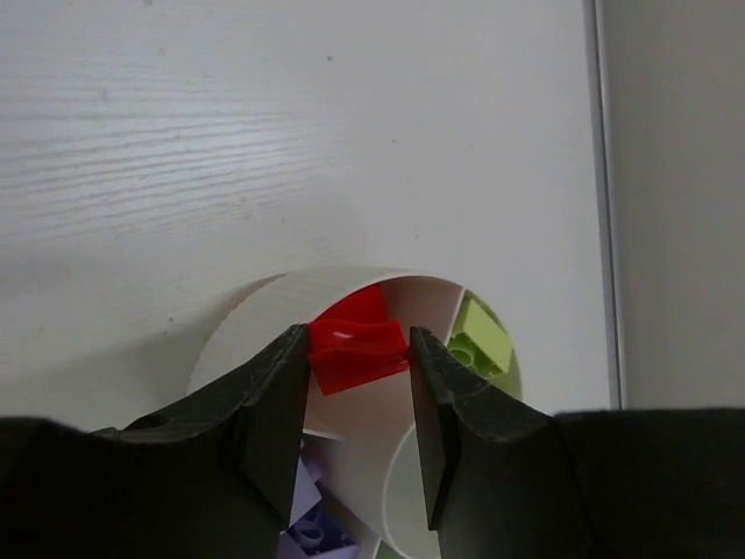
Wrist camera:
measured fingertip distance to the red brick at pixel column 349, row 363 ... 1.1 cm.
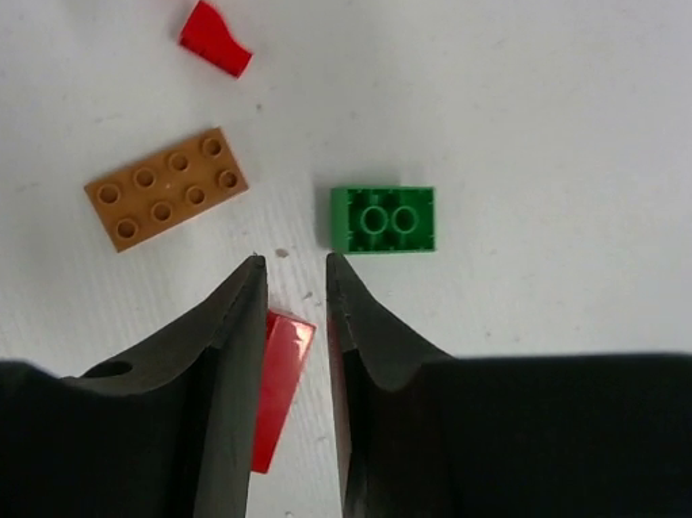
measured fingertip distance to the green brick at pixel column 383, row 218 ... 10.8 cm.
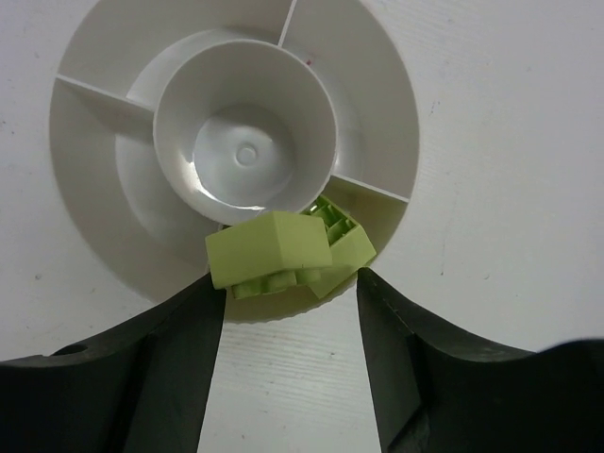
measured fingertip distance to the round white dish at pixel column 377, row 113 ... 9.0 cm.
